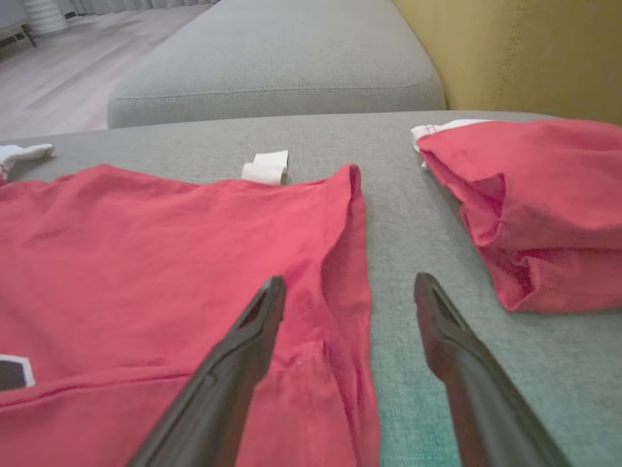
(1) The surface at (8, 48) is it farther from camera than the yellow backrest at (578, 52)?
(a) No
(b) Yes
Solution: b
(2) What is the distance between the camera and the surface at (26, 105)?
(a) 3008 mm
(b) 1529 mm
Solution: b
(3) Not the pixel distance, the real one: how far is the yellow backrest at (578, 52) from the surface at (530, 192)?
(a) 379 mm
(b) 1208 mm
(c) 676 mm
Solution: a
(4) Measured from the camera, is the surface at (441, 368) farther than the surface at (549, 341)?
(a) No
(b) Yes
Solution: a
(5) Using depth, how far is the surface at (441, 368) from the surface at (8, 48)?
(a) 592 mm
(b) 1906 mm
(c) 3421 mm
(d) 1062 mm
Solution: c
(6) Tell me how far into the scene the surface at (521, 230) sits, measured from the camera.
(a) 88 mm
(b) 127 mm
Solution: b
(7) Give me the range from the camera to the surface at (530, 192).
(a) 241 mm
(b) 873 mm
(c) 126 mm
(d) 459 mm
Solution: c
